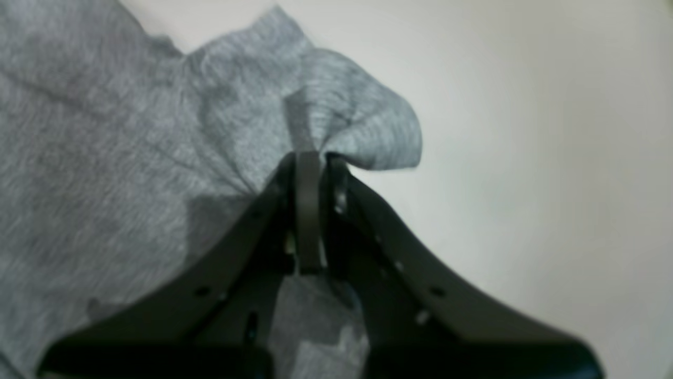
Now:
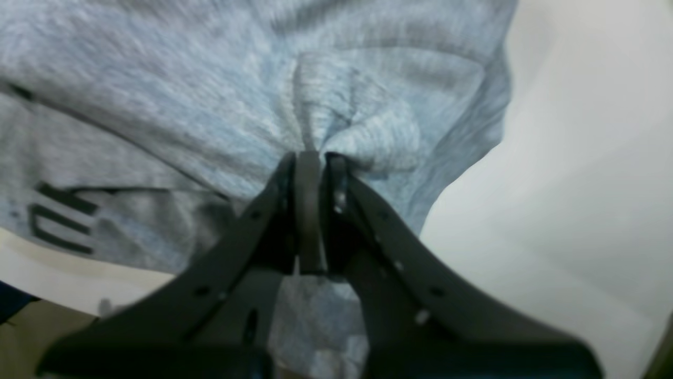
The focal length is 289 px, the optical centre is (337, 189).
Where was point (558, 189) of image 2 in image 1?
out of view
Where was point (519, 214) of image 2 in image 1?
out of view
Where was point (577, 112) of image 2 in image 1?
out of view
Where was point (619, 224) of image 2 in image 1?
out of view
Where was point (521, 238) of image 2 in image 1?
out of view
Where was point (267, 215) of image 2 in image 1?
on the gripper
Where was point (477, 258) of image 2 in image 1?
out of view
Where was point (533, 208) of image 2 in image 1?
out of view
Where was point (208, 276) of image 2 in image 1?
on the gripper
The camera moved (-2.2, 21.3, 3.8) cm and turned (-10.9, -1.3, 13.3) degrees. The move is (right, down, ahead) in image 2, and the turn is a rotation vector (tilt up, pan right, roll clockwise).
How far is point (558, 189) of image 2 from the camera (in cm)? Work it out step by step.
In image 1: out of view, so can't triangulate
Depth by eye ≈ 20.9 cm
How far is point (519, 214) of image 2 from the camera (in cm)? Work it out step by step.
In image 1: out of view, so can't triangulate
Depth by eye ≈ 20.8 cm
